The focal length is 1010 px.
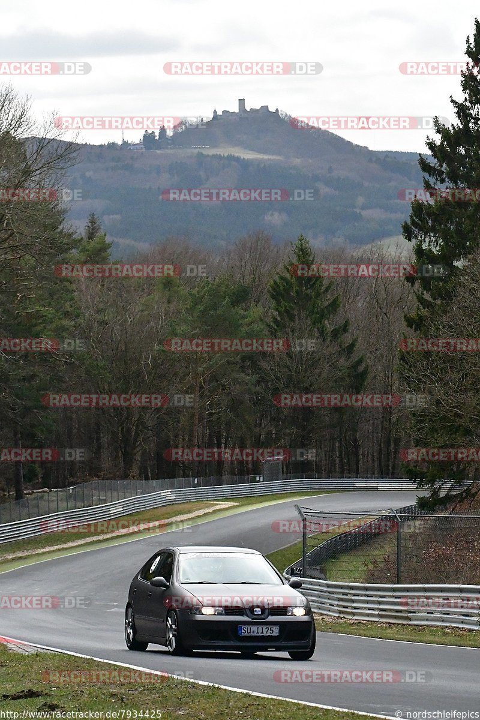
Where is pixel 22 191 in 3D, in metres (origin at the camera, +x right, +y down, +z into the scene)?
(-7.38, -5.73, 34.31)

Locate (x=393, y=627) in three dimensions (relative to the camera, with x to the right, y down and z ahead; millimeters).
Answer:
(2962, 5165, 19531)

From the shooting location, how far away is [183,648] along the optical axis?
1284 cm

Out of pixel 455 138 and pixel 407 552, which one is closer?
pixel 407 552

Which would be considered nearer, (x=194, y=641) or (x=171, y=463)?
(x=194, y=641)

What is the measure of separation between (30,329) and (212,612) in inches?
1632

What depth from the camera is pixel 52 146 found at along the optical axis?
37.9 metres

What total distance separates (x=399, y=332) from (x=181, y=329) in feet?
62.2

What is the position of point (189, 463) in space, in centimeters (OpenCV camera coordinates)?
(-392, 801, 7819)

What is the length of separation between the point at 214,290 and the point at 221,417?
30.4ft

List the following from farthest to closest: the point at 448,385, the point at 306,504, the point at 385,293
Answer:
the point at 385,293 > the point at 306,504 > the point at 448,385

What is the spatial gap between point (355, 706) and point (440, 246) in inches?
1316

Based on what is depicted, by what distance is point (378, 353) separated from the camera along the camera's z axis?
7931 centimetres

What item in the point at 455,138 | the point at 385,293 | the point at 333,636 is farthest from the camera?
the point at 385,293

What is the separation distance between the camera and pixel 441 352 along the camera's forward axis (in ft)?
114

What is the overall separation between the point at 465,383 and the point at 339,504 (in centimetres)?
2148

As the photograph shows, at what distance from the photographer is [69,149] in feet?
121

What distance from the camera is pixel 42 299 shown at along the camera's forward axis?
55250 mm

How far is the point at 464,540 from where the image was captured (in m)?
26.9

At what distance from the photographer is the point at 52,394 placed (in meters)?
57.5

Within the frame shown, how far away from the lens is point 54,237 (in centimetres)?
3631

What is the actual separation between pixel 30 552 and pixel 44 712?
32164mm

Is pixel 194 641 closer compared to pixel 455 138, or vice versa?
pixel 194 641
